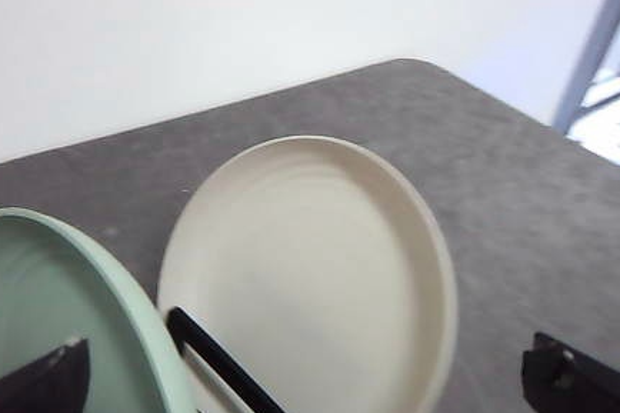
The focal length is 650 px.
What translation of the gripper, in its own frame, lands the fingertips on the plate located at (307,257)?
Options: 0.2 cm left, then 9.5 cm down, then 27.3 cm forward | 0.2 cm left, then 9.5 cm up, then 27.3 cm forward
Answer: 0.2 cm left, then 9.5 cm down, then 27.3 cm forward
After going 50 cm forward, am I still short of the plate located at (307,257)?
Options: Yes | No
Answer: No
